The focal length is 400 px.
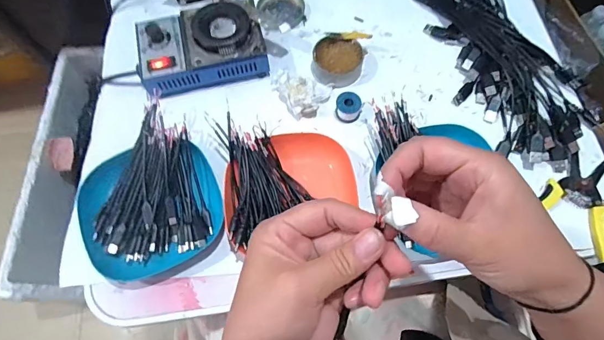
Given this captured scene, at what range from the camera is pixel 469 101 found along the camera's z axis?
1.602ft

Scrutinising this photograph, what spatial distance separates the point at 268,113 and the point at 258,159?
0.082 metres

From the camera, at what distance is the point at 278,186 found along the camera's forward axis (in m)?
0.434

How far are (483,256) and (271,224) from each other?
4.90 inches

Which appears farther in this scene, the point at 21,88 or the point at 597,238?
the point at 21,88

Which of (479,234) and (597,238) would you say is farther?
(597,238)

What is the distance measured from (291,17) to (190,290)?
37.4 cm

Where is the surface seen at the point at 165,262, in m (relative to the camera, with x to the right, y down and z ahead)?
(-0.139, 0.094, 0.425)

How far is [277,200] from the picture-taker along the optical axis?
428 millimetres

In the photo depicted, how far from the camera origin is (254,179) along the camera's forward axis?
431 millimetres

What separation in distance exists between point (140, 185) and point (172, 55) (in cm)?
16.3

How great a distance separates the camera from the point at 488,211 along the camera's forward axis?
213mm

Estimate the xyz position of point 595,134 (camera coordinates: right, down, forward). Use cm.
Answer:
(35.8, -4.3, 45.6)

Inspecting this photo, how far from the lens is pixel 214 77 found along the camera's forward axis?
0.495m

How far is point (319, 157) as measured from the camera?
454 mm

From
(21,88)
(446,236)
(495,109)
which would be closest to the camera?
(446,236)

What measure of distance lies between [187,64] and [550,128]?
433 millimetres

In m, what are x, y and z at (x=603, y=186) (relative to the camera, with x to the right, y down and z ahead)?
(0.344, 0.019, 0.429)

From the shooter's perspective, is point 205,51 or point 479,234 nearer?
point 479,234

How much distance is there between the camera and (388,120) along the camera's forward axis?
44.0 cm

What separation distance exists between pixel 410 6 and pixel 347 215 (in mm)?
424

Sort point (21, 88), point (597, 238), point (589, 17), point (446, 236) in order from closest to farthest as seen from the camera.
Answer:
point (446, 236), point (597, 238), point (589, 17), point (21, 88)

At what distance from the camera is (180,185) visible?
444mm
